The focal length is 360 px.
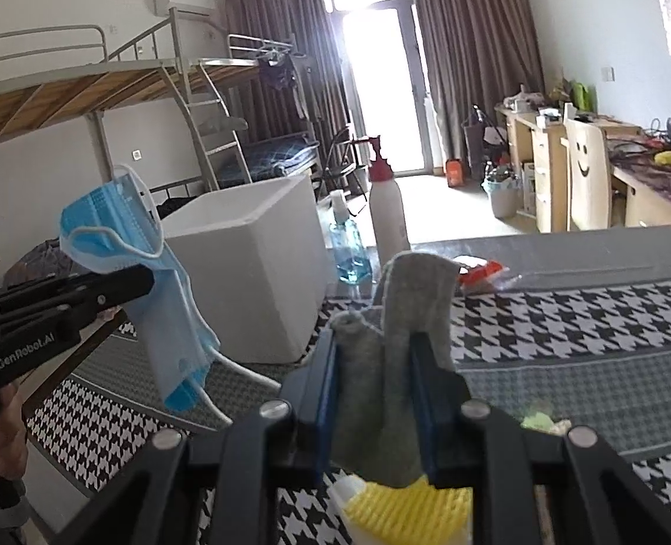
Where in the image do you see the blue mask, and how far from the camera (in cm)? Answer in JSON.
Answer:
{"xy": [137, 255], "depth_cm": 17.7}

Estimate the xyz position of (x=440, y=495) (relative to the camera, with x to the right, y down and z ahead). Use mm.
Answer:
(58, 133, 176)

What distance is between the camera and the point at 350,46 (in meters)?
3.234

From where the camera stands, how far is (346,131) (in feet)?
9.120

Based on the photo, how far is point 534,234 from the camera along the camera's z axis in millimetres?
478

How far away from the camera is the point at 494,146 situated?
262.8 cm

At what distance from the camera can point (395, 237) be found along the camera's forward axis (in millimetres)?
381

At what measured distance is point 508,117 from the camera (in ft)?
7.406

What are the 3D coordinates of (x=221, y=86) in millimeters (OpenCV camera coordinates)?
(-1130, -1734, 2983)

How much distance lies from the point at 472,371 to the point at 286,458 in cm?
25.9

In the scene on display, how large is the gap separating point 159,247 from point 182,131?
328.7 centimetres

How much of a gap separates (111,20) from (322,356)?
10.705 ft

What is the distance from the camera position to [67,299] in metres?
0.150

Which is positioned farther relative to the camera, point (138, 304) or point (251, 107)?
point (251, 107)

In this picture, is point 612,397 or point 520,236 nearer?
point 612,397

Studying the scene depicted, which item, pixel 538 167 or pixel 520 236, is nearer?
pixel 520 236

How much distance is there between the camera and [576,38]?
162.7 centimetres

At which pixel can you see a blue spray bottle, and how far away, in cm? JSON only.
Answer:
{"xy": [349, 249], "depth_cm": 46.2}

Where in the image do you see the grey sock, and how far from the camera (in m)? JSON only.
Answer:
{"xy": [402, 320], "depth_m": 0.111}

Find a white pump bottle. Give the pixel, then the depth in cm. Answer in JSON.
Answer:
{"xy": [387, 214], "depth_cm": 37.4}

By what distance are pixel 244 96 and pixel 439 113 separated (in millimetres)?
2158
